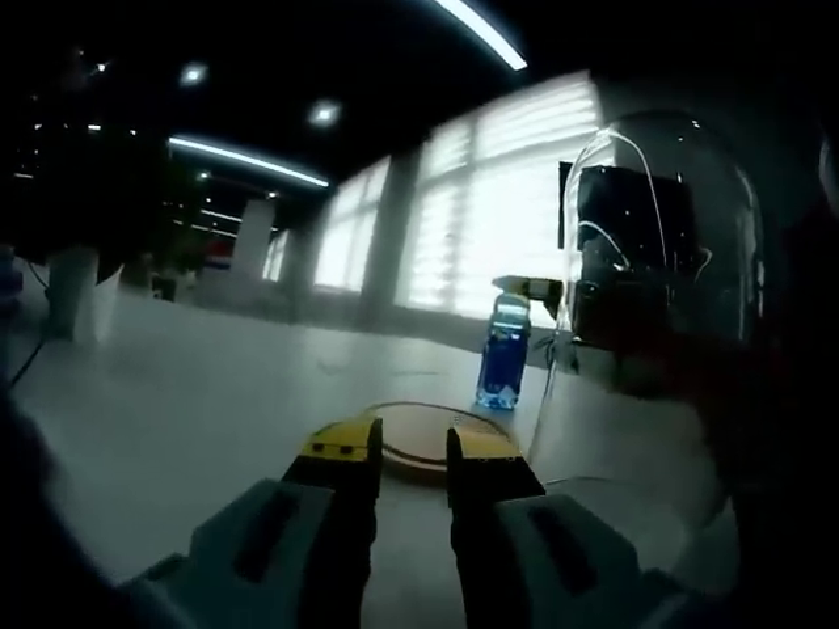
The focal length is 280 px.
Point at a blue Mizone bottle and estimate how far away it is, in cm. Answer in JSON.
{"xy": [505, 354], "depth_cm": 40.9}
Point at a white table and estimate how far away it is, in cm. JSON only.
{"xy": [197, 393], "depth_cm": 21.6}
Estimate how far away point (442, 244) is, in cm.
214.9
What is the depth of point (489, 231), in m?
1.820
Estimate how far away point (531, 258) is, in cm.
153.6
